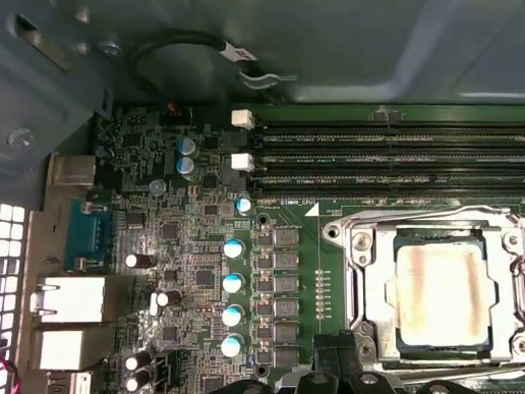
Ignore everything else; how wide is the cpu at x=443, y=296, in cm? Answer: 5.0 centimeters
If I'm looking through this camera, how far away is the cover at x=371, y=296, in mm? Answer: 176 millimeters
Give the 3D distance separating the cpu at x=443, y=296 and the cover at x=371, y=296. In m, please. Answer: 0.031 meters
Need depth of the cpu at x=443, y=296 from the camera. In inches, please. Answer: 6.9 inches
